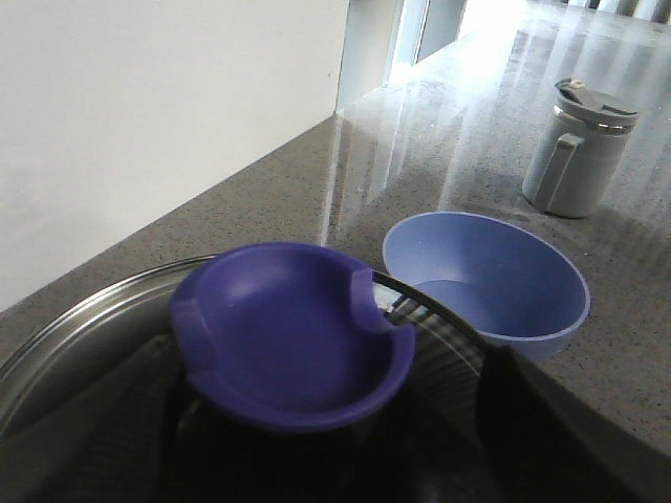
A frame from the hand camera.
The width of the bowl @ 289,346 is 5.0 cm.
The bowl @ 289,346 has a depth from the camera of 13.0 cm.
